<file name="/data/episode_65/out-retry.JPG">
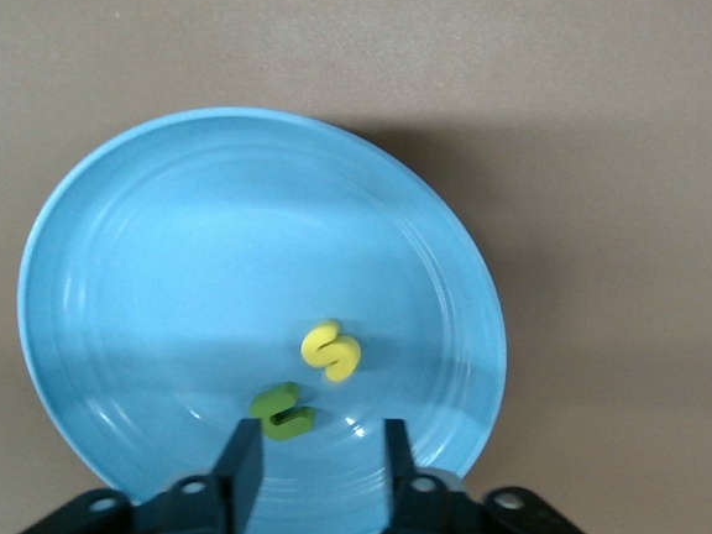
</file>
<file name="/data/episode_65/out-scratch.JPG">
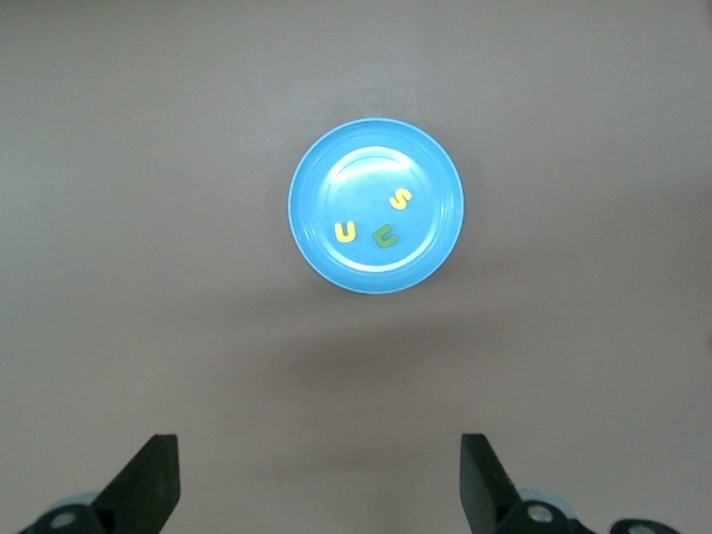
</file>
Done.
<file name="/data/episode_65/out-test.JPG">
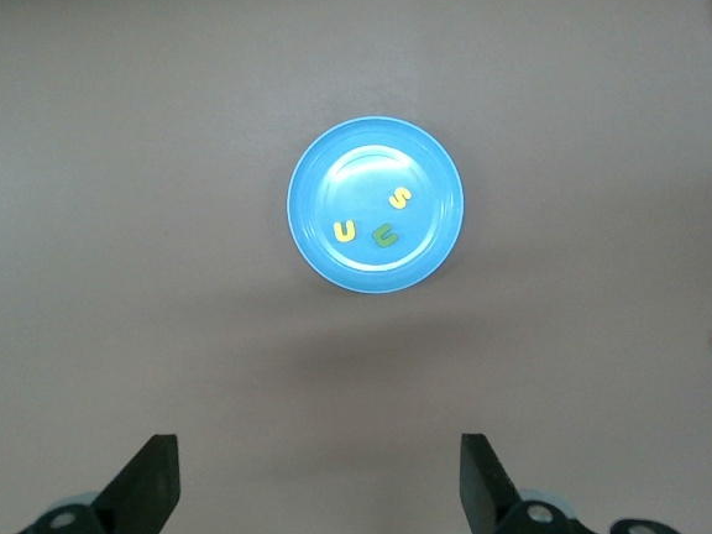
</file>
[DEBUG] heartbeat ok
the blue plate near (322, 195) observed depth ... 55 cm
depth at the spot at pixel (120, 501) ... 11 cm
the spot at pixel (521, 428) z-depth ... 61 cm
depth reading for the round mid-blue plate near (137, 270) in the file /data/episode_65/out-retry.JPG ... 20 cm
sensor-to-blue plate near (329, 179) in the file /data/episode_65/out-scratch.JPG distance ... 55 cm
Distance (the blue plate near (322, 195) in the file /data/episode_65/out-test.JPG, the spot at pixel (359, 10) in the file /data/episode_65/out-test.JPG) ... 21 cm
